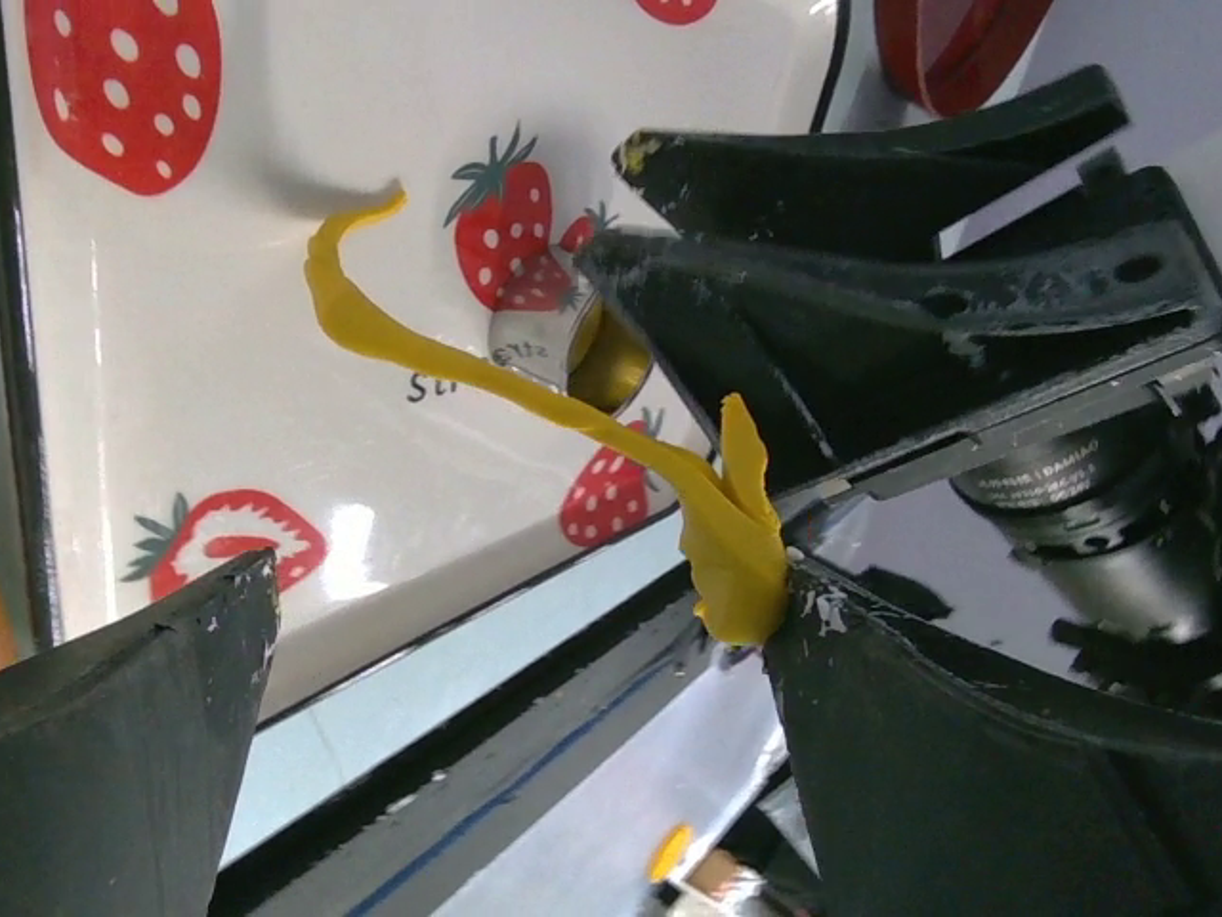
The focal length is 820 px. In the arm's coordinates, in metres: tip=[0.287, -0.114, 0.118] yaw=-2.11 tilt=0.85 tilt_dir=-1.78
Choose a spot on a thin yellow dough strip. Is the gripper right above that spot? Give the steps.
Thin yellow dough strip: at (730, 545)
Where the gripper would land: (207, 369)
Gap right in the picture ≈ 0.014 m
Gap up in the picture ≈ 0.015 m (measured in the arm's xy plane; from this camera angle, the point appears below the landing spot)
Picture right, in the arm's axes = (cos(yaw), sin(yaw)) = (cos(-2.11), sin(-2.11)) = (-0.513, -0.858)
Picture up, in the arm's axes = (-sin(yaw), cos(yaw)) = (0.858, -0.513)
Move = gap right * picture right + gap up * picture up = 0.014 * (-0.513, -0.858) + 0.015 * (0.858, -0.513) = (0.006, -0.020) m
Target = tip + move = (0.287, -0.114) + (0.006, -0.020) = (0.293, -0.134) m
Distance to move = sqrt(0.006^2 + (-0.020)^2) = 0.021 m
Lined up (within 0.02 m)? 0.021 >= 0.02, so no
